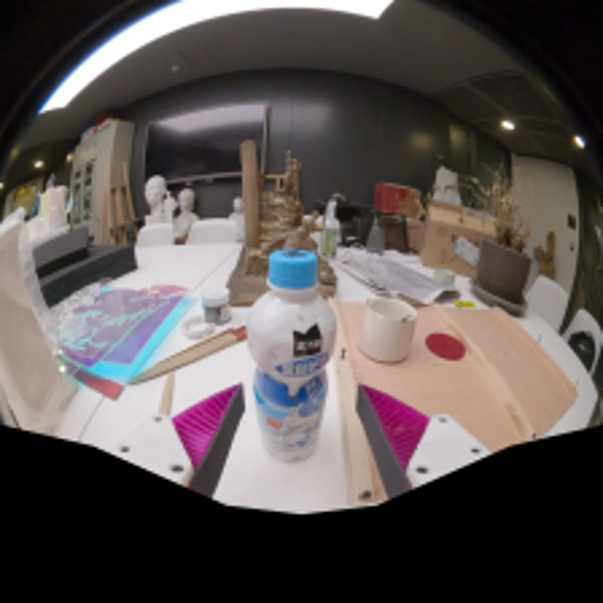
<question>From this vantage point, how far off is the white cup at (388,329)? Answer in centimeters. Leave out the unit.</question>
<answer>33.5</answer>
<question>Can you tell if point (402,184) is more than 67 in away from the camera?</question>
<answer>yes</answer>
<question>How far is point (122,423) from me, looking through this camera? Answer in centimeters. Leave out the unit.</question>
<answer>19.9</answer>
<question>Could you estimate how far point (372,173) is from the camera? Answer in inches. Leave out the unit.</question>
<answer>90.0</answer>
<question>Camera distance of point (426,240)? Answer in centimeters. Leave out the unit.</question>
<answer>89.7</answer>
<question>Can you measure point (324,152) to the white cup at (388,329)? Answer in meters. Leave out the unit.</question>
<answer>2.453</answer>
